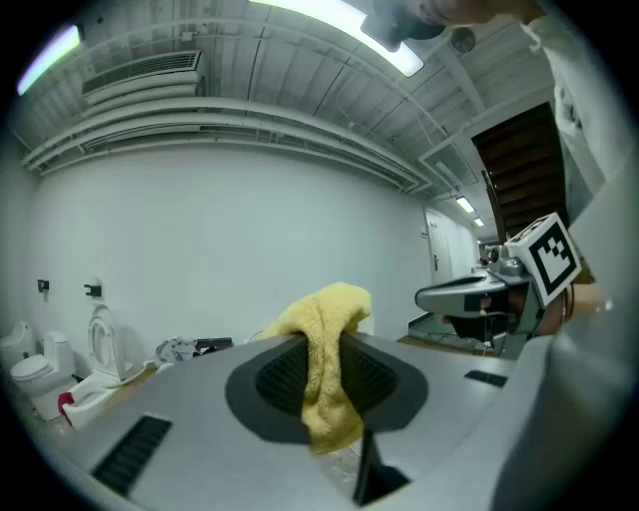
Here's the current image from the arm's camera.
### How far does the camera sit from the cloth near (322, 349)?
9 centimeters

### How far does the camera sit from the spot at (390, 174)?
198 centimeters

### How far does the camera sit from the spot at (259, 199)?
125 centimeters

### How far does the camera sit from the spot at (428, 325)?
199 centimeters

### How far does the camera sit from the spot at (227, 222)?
111 centimeters

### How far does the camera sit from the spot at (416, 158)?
174 centimeters

